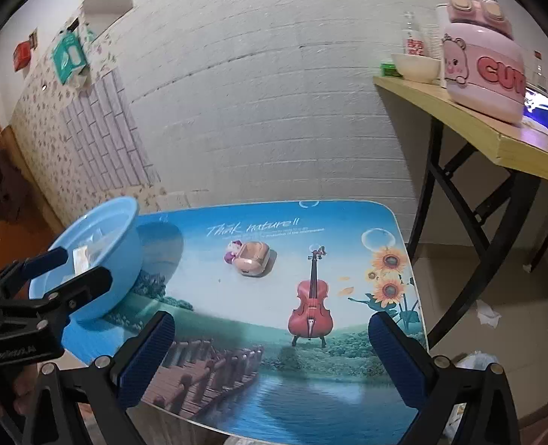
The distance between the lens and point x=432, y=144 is 50 cm.
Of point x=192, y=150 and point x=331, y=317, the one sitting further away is point x=192, y=150.
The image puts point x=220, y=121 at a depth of 73 cm.
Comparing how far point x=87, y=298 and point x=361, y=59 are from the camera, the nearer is point x=87, y=298.
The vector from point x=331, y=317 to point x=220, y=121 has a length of 73 cm.
